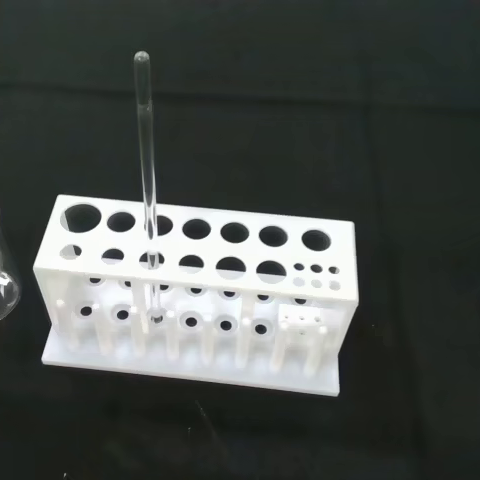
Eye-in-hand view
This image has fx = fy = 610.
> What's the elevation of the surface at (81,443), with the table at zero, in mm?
0mm
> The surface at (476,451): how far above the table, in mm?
0mm
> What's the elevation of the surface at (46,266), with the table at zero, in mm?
87mm
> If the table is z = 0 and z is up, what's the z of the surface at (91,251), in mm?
87mm
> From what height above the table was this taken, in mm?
439mm
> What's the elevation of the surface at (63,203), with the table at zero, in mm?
85mm
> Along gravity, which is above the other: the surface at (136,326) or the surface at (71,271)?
the surface at (71,271)
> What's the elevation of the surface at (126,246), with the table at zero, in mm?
87mm
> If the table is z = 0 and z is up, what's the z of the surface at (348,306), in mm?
80mm
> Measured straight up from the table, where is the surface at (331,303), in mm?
79mm
